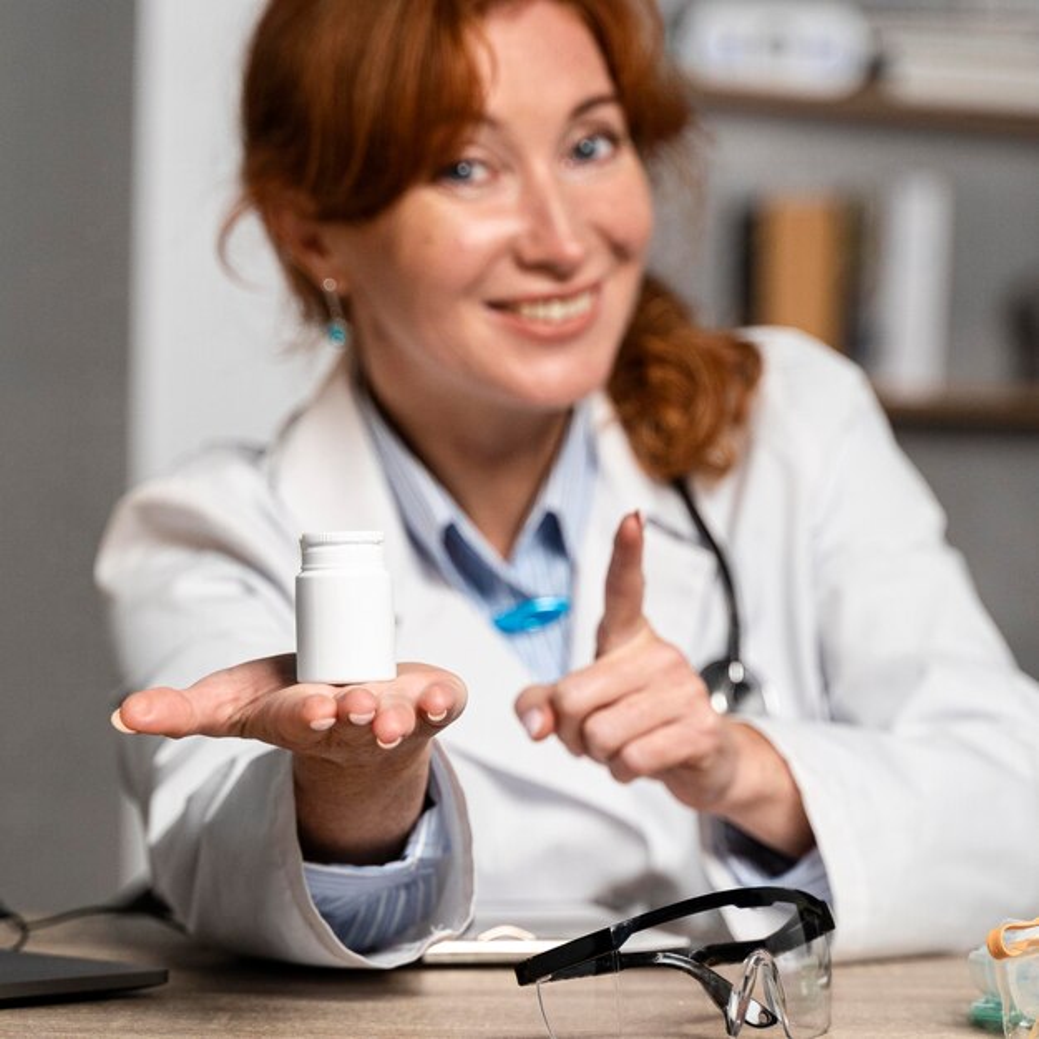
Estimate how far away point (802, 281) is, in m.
3.774
